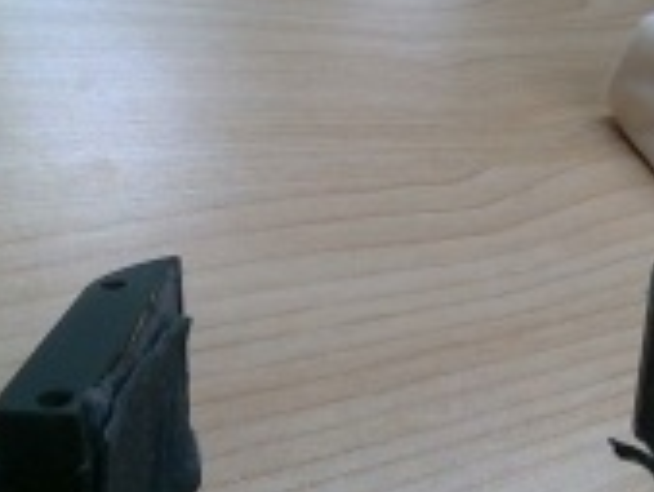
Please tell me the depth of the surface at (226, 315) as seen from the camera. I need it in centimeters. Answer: approx. 15.6 centimeters
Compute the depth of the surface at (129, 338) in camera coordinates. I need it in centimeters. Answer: approx. 7.9 centimeters
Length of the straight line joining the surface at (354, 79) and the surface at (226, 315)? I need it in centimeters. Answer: approx. 10.2 centimeters
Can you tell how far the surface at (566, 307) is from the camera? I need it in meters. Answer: approx. 0.183 meters
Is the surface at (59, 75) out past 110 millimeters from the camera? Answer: yes
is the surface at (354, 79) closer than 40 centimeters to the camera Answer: yes
